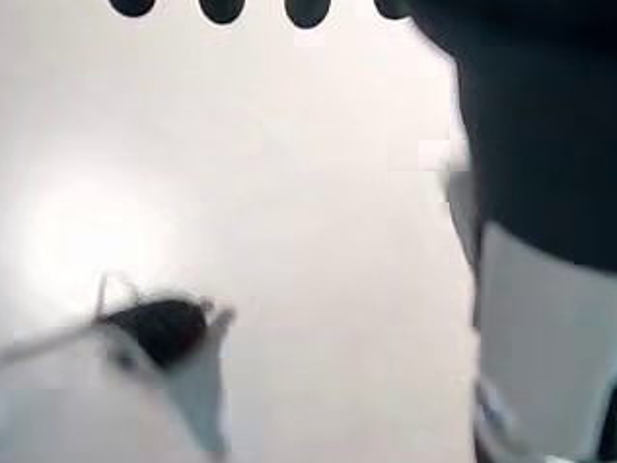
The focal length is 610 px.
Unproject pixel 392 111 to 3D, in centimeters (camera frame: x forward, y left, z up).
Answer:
(64.5, -8.8, 12.7)

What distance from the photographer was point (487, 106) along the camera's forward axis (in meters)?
0.067

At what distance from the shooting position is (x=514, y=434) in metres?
0.089

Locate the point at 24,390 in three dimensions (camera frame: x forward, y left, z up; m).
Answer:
(0.529, 0.249, -0.139)

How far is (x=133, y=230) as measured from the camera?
0.585 m

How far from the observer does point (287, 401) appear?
572 mm

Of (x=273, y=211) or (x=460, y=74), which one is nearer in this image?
(x=460, y=74)

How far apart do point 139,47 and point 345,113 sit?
22.7 centimetres

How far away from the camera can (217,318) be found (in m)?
0.575

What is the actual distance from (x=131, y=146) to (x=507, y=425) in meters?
0.561

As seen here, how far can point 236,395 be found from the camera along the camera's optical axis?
0.564 metres

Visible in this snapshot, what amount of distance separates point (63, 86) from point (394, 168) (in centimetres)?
34.8

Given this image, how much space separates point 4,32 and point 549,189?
66.6cm

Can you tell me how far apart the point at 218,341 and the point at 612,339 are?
1.707 feet

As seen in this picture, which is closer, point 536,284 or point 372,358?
point 536,284

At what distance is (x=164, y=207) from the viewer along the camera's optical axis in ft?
1.952

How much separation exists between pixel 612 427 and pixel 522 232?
2.9 centimetres

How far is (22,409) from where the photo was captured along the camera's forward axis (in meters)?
0.525

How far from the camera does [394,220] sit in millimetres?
626

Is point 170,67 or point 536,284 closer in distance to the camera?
point 536,284

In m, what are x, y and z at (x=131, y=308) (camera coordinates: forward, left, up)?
(0.551, 0.162, -0.070)
